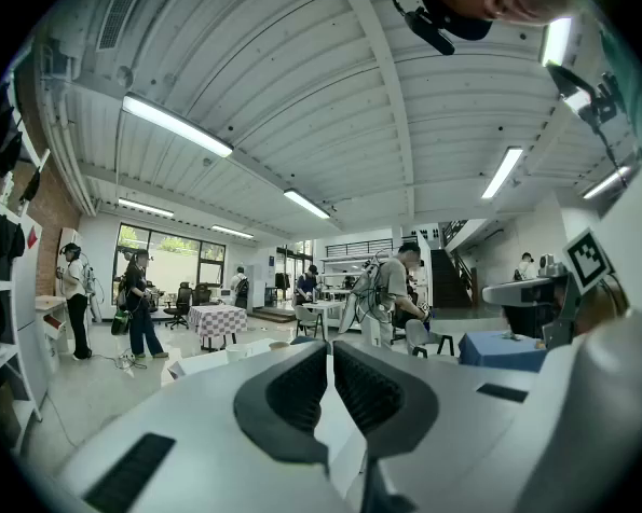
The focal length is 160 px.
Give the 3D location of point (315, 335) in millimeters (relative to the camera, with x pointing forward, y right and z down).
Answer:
(2886, -110, 1498)

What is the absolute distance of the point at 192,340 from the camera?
260.4cm

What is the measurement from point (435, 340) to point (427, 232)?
18.419ft

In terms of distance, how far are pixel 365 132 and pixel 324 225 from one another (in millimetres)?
3204

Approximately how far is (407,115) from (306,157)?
4.566ft

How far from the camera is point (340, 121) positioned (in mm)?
1504

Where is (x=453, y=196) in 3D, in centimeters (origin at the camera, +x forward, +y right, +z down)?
(266.0, 270.9, -125.1)

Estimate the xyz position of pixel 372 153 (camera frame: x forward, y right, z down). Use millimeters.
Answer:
(1967, 701, -1427)

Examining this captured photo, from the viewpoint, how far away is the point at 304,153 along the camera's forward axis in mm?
2031

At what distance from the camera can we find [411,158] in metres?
1.766

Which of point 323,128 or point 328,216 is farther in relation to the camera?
point 328,216

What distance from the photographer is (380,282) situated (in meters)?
1.411

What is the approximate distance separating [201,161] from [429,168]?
3.490 metres

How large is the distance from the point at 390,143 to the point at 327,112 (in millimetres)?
893

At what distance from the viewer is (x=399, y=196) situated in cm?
299.2

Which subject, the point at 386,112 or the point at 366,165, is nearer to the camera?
the point at 386,112

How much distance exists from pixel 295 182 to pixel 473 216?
4029 mm

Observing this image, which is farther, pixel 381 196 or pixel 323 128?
pixel 381 196

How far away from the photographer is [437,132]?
1.389m

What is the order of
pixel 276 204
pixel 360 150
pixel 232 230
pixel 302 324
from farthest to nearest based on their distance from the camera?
pixel 232 230, pixel 276 204, pixel 302 324, pixel 360 150

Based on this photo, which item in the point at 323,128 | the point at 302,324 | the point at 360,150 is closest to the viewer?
the point at 323,128

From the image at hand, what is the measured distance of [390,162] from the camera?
209.2 cm

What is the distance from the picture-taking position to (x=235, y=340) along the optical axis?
7.753 feet
